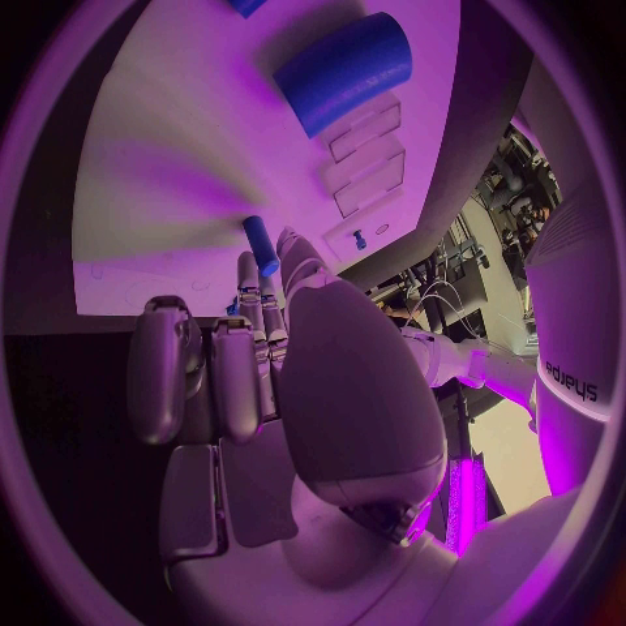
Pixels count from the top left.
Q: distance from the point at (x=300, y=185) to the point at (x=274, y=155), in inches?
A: roughly 1.4 inches
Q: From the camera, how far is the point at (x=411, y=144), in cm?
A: roughly 11.8 centimeters
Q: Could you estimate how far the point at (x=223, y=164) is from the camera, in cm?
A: roughly 9.0 centimeters
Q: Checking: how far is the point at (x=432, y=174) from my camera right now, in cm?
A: roughly 16.3 centimeters
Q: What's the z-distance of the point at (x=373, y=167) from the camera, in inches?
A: roughly 4.6 inches
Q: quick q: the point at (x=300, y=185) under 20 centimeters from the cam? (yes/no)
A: yes
